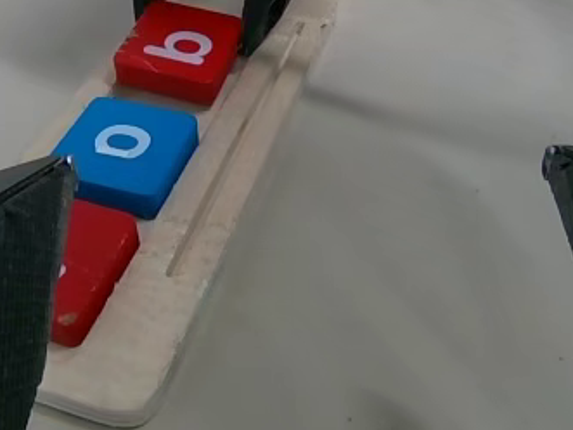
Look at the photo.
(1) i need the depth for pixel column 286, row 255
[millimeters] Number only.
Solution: 160
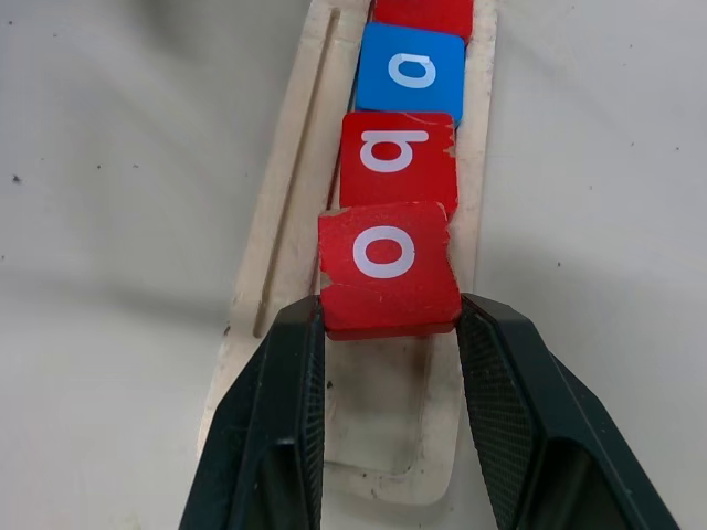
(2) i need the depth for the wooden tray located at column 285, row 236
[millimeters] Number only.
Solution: 118
